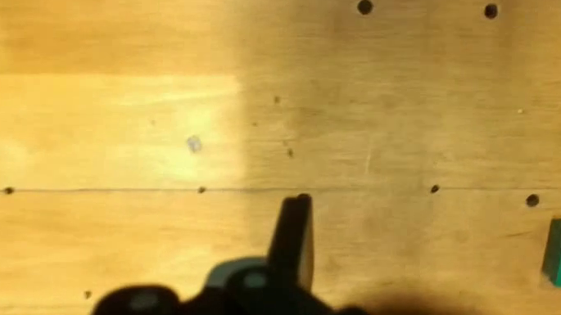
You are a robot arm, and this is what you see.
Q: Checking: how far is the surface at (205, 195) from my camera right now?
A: 41.8 cm
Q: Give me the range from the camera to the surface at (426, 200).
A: 39.8 cm
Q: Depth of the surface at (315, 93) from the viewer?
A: 39.7 cm
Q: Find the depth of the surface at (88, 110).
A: 41.9 cm
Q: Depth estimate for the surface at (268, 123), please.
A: 40.4 cm
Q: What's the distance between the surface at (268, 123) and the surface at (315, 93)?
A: 3.7 cm
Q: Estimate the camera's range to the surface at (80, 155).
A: 42.5 cm
